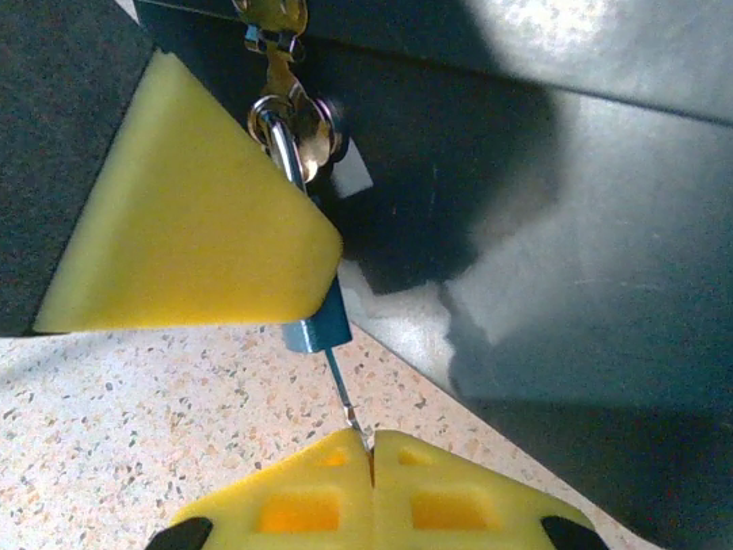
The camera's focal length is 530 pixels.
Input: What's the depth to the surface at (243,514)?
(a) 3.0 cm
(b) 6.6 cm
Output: (b)
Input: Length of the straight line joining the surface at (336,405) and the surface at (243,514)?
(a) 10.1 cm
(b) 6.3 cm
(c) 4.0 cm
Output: (a)
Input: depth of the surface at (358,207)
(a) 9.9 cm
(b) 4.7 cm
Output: (a)
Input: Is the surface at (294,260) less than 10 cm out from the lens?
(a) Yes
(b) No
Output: (a)
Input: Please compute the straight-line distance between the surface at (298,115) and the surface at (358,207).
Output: 2.0 cm
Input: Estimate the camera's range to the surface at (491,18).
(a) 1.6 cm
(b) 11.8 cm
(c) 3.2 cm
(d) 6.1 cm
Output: (d)
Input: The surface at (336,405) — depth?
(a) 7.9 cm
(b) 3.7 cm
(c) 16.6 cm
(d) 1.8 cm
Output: (c)
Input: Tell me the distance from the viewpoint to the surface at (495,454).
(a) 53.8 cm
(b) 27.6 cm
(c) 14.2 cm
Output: (c)
